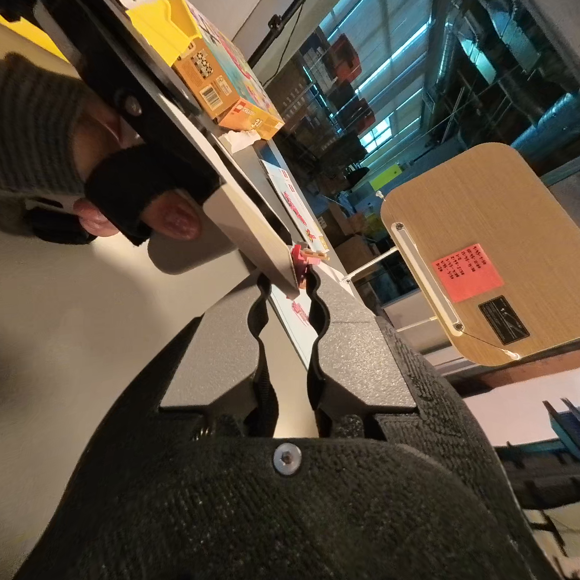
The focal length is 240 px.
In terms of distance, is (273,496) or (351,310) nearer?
(273,496)

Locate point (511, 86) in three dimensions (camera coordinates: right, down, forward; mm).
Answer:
(2852, -2619, 3128)

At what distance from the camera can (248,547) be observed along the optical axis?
0.04 m

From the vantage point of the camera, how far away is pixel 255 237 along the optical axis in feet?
0.36

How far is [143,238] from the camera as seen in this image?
0.12 meters

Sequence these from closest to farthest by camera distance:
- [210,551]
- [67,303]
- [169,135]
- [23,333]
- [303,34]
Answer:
1. [210,551]
2. [169,135]
3. [23,333]
4. [67,303]
5. [303,34]

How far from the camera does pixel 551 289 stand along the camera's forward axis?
372 mm

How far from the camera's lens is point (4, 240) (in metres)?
0.13

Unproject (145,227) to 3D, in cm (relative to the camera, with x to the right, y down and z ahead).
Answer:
(-6.9, -3.0, 11.6)

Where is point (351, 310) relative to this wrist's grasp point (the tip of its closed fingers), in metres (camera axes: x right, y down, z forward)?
(0.025, 0.022, -0.055)

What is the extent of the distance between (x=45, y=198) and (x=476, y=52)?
5.16m

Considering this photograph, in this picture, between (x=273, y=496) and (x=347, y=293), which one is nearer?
(x=273, y=496)

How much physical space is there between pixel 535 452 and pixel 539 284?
2290 millimetres

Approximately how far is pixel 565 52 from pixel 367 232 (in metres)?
2.84

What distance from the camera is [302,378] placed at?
0.939ft

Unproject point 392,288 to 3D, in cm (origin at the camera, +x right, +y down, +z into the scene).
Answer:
(179.1, -3.4, 423.8)

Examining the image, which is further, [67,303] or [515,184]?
[515,184]

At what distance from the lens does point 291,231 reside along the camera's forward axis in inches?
18.80

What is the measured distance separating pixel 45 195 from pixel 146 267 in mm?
73

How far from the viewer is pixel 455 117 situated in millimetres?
4559

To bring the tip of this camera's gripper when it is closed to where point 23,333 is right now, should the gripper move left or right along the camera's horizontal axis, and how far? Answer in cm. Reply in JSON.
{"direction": "left", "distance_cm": 13.4}

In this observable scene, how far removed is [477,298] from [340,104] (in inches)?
177.75

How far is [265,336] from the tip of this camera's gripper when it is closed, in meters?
0.14

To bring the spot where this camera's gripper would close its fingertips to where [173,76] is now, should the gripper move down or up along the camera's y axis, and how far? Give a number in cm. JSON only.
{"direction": "up", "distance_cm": 9.8}

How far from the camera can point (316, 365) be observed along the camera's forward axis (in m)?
0.07

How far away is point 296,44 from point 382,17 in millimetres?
1880

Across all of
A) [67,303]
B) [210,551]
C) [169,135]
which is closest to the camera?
[210,551]
